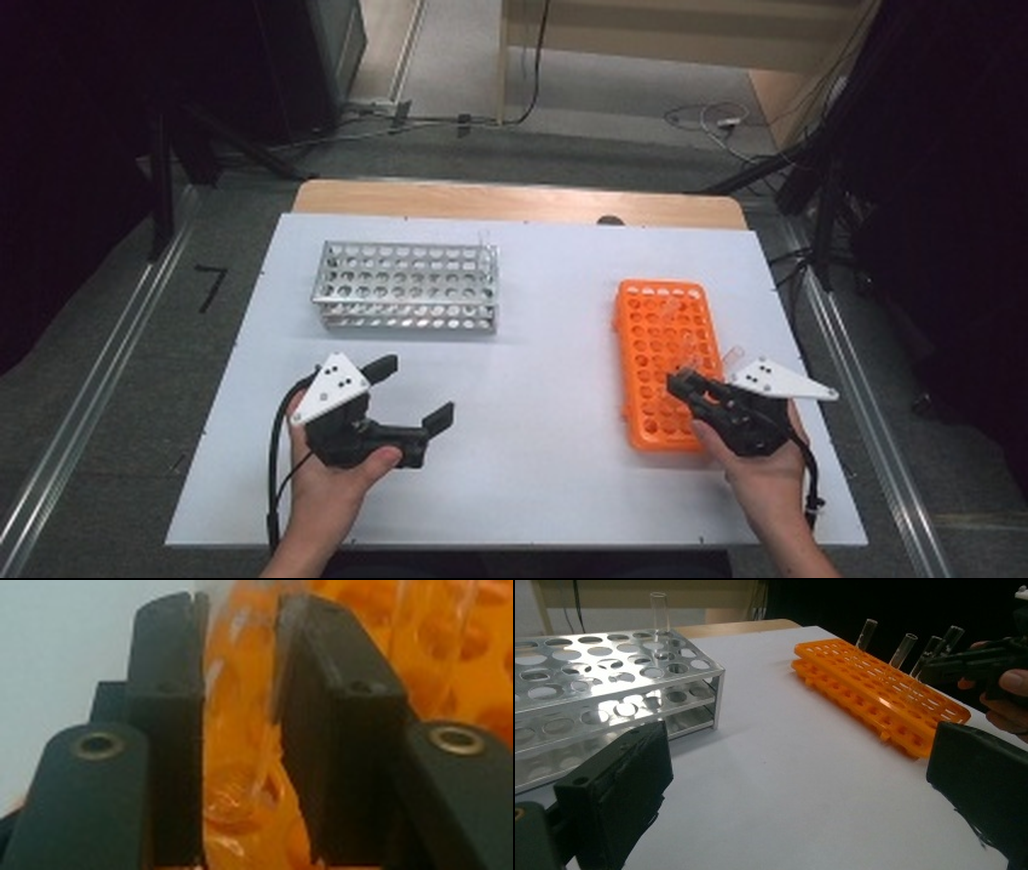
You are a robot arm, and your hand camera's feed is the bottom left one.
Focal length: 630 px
Query: How much farther from the camera is the surface at (314, 668) than the surface at (21, 822)? Give it in centimetres.
Result: 2.3 centimetres
Query: What's the range from the camera to the surface at (282, 648)?
(A) 34.6 centimetres
(B) 69.5 centimetres
(C) 17.2 centimetres
(D) 8.5 centimetres
Result: D
Query: camera to the surface at (247, 682) distance pls
(A) 9.0 centimetres
(B) 6.4 centimetres
(C) 4.5 centimetres
(D) 3.2 centimetres
Result: A
Query: Please determine whether the surface at (68, 686) is closer to the camera than the surface at (398, 831).
(A) Yes
(B) No
Result: B
Query: camera to the surface at (450, 697) distance pls
(A) 28.9 centimetres
(B) 15.3 centimetres
(C) 8.0 centimetres
(D) 4.2 centimetres
Result: B
Query: I'm wondering how far the surface at (21, 822) is from the surface at (247, 682).
(A) 2.2 centimetres
(B) 4.0 centimetres
(C) 13.0 centimetres
(D) 7.2 centimetres
Result: B
